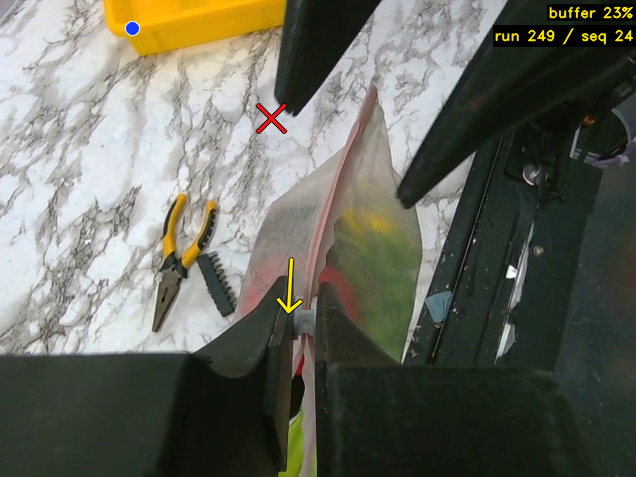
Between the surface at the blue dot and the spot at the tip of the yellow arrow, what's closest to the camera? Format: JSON {"result": "spot at the tip of the yellow arrow"}
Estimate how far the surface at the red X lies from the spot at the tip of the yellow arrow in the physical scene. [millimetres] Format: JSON {"result_mm": 449}
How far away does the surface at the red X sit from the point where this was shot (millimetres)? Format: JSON {"result_mm": 515}
